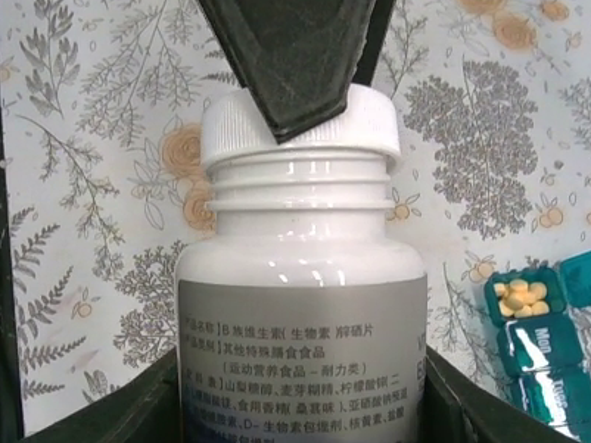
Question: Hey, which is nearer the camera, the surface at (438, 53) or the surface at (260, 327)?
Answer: surface at (260, 327)

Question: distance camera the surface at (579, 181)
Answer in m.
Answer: 0.365

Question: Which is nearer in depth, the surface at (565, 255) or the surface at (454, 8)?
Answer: surface at (565, 255)

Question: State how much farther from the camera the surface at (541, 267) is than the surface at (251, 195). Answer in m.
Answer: 0.219

